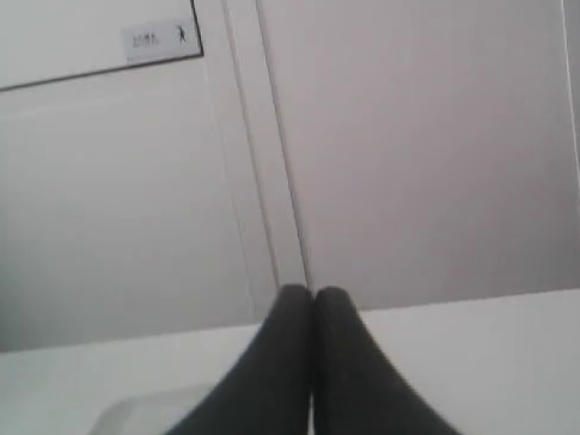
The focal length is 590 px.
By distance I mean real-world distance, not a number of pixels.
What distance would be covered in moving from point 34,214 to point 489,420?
43.49 inches

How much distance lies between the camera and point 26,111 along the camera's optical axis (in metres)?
1.26

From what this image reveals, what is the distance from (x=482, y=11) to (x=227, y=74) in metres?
0.50

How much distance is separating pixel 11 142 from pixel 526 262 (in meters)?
1.10

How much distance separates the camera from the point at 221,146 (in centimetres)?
121.1

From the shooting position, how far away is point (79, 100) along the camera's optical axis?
123.2cm

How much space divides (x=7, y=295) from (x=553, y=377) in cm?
121.7

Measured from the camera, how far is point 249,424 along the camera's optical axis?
2.83 inches

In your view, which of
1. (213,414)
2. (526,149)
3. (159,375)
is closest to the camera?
(213,414)

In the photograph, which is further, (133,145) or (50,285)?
(50,285)

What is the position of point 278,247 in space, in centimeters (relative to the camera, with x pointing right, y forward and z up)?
(-2.5, 125.1, -6.4)

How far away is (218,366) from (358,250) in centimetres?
57.1

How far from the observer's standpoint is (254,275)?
1.28 m

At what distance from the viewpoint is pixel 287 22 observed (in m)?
1.11

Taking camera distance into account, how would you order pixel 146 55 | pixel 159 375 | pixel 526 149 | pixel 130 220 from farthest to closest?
pixel 130 220 → pixel 146 55 → pixel 526 149 → pixel 159 375

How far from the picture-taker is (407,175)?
115.7 centimetres

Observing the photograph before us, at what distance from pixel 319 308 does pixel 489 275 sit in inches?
45.30

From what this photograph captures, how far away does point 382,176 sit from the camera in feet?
3.83

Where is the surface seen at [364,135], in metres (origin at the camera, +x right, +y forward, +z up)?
(0.147, 1.153, 0.162)

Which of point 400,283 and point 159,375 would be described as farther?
point 400,283

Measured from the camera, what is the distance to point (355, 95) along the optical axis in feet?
3.72

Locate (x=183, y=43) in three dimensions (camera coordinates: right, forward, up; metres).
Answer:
(-0.212, 1.165, 0.347)

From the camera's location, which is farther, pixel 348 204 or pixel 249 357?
pixel 348 204
